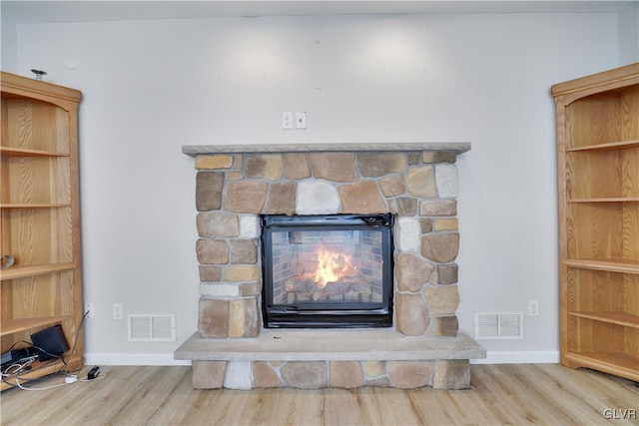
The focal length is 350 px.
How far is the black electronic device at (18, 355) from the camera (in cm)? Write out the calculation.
Opposite edges: (0, 360), (34, 349)
Real size ≈ 22.8 cm
Size in pixels = √((34 − 0)² + (360 − 349)²) = 36 px
Depth = focal length × real size ÷ size in pixels = 350 × 22.8 ÷ 36 = 221.7 cm
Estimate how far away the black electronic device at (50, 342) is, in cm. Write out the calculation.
Opposite edges: (34, 349), (66, 337)
Real size ≈ 21.6 cm
Size in pixels = √((66 − 34)² + (349 − 337)²) = 34 px
Depth = focal length × real size ÷ size in pixels = 350 × 21.6 ÷ 34 = 222.4 cm
